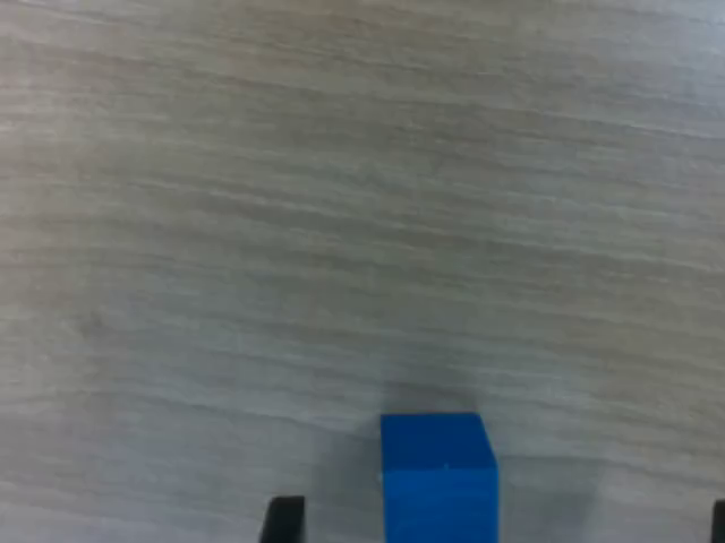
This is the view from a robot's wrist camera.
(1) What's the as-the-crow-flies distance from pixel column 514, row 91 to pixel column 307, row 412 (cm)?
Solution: 9.3 centimetres
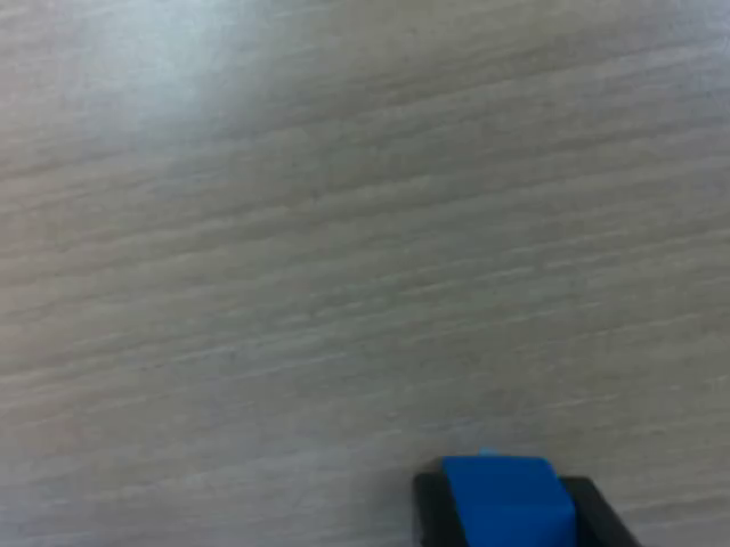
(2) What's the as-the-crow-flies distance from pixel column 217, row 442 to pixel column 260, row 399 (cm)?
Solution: 1.5 centimetres
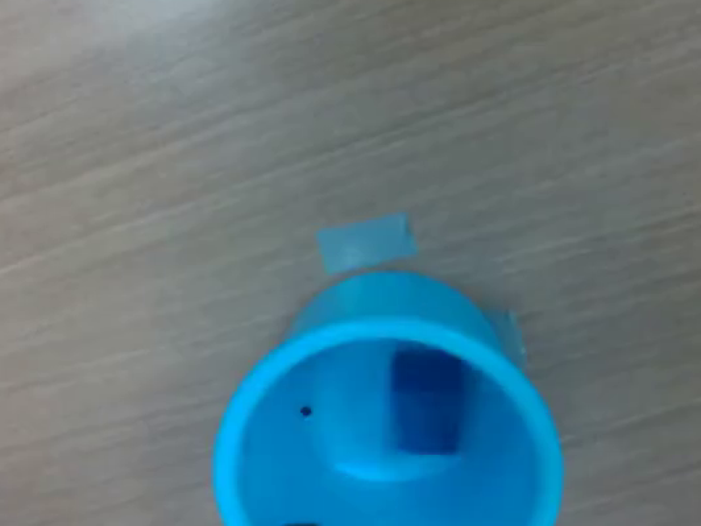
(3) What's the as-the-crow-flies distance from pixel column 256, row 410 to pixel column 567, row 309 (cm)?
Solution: 11.9 centimetres
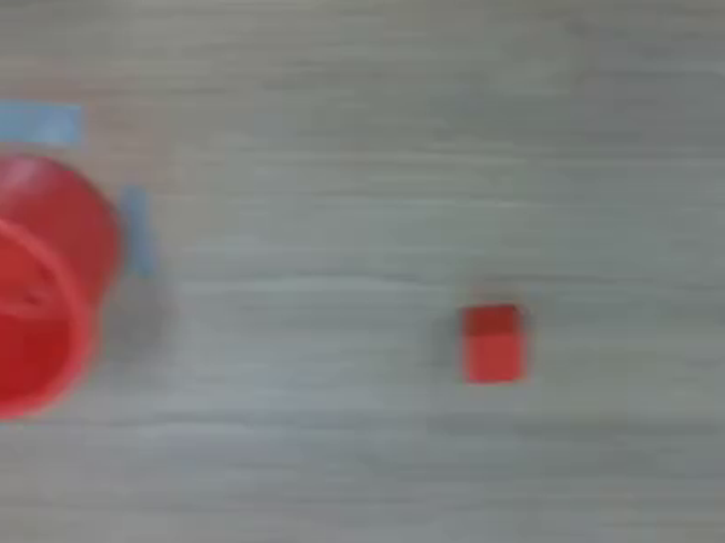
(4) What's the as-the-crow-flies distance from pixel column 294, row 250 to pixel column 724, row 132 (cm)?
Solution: 18.7 centimetres
